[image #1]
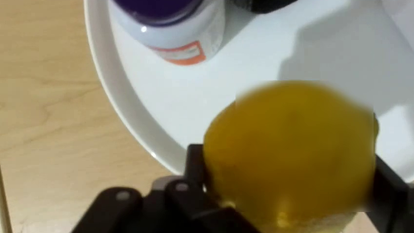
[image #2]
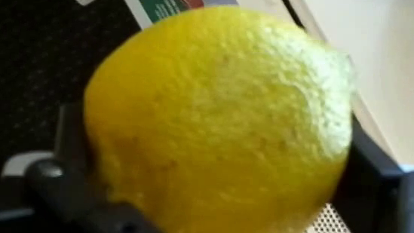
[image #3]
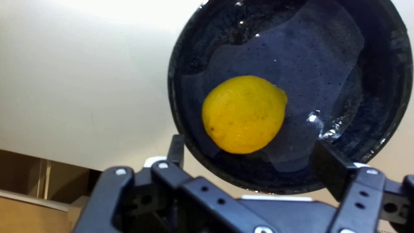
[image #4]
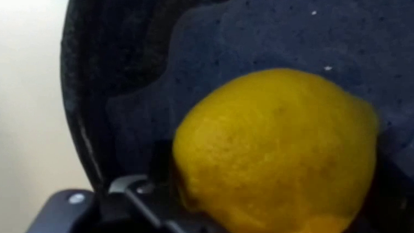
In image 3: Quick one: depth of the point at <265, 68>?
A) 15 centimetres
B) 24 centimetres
B
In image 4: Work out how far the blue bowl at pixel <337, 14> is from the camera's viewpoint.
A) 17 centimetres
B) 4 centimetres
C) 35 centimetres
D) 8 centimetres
A
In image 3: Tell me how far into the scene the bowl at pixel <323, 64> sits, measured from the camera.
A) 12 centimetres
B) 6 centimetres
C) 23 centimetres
C
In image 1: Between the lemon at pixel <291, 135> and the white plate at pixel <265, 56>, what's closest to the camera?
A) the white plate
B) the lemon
B
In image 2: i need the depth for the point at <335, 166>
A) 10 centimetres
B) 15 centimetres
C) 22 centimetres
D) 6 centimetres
B
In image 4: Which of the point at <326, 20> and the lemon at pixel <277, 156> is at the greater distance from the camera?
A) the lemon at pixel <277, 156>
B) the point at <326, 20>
B
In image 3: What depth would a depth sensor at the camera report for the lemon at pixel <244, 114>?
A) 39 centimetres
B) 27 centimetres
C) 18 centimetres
C
